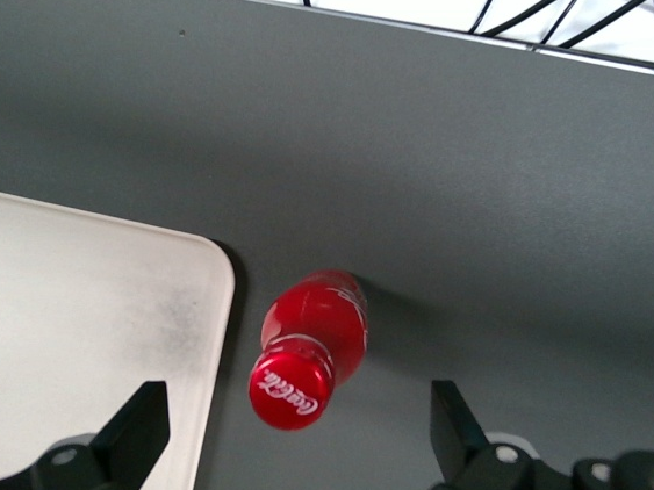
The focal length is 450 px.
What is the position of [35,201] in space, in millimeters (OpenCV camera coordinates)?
(-223, -33, 336)

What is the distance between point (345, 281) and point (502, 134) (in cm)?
15.8

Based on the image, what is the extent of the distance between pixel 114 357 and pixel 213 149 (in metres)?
0.17

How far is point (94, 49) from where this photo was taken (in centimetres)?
33.3

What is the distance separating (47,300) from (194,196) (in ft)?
0.46

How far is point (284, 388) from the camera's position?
14.7cm

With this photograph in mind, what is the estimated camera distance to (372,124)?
0.32 m

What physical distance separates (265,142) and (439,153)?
0.416 feet

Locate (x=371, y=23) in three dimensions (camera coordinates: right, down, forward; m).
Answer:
(0.032, -0.161, 0.321)

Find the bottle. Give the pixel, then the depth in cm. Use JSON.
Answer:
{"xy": [308, 346], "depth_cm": 15.4}

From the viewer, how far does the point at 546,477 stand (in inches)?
3.79

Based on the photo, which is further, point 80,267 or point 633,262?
point 80,267

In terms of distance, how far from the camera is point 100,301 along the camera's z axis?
33.7 cm

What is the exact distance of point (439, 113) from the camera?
1.050 feet

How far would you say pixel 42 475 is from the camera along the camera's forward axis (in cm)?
9.1

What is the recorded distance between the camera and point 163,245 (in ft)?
1.09

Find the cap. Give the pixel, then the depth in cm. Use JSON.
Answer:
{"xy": [290, 390], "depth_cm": 14.6}
